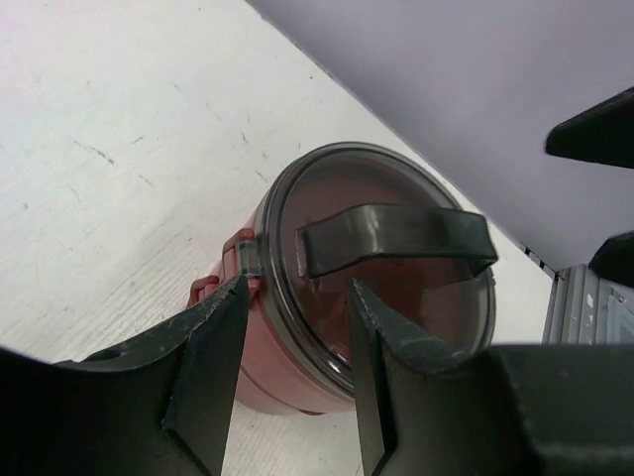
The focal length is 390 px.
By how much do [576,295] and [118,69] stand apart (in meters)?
0.61

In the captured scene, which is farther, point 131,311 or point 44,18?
point 44,18

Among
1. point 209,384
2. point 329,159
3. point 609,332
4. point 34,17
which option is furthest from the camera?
point 609,332

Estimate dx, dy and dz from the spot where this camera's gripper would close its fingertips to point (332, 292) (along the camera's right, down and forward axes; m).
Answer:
(0.016, 0.006, 0.027)

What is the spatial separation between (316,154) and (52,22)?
30.3 centimetres

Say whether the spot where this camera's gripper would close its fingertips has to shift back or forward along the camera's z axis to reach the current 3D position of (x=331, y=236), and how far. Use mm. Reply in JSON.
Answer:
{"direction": "forward", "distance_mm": 20}

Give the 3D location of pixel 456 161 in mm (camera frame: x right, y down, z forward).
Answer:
(199, -109, 526)

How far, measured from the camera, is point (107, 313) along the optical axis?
0.27 m

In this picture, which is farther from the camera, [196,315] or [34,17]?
[34,17]

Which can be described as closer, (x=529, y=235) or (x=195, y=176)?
(x=195, y=176)

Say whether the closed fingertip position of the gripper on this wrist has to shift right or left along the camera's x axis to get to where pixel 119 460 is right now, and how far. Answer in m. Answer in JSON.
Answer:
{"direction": "left", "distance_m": 0.025}

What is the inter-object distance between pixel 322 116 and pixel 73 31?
250mm

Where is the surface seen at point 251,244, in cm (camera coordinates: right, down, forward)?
(-2.6, 0.1, 17.6)

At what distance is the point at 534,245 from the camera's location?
0.56 metres

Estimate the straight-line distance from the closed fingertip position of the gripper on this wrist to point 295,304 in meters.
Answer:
0.02

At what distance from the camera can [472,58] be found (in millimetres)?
441

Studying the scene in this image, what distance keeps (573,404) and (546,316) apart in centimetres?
53.4

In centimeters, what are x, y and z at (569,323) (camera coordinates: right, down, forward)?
(33.6, 10.6, 49.8)

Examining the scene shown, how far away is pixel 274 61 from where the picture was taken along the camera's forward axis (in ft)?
1.46

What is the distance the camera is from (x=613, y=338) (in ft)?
1.71

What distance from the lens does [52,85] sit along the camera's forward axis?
0.32 metres

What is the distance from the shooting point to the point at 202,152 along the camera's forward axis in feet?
1.16

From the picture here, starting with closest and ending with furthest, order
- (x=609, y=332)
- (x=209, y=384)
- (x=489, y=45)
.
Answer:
(x=209, y=384)
(x=489, y=45)
(x=609, y=332)

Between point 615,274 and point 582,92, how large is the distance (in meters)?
0.40

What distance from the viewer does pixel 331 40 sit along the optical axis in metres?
0.49

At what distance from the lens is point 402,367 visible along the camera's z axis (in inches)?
2.48

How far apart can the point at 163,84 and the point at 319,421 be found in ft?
1.08
